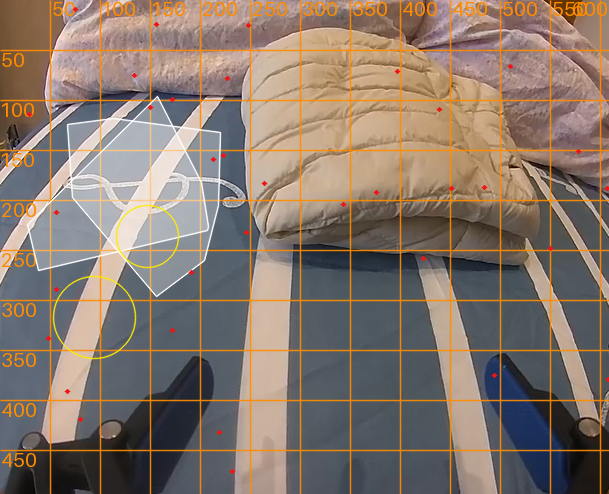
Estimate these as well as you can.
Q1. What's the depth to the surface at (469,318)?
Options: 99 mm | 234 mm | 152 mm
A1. 234 mm

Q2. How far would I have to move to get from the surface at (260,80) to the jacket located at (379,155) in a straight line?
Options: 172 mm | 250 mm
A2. 172 mm

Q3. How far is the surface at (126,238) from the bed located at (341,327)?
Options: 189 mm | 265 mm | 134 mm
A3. 189 mm

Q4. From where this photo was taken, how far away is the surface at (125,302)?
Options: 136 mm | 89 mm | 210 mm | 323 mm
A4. 210 mm

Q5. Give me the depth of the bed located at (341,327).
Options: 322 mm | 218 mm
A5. 218 mm

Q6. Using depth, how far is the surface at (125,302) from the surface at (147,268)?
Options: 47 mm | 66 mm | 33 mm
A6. 33 mm

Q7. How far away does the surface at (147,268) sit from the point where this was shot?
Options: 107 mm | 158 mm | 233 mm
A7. 233 mm

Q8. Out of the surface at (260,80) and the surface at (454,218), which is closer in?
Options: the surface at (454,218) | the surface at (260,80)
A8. the surface at (454,218)

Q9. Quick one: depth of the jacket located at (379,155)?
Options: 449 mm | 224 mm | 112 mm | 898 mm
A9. 224 mm

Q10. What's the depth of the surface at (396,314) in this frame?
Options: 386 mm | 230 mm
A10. 230 mm

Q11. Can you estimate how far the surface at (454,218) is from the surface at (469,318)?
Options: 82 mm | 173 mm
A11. 82 mm

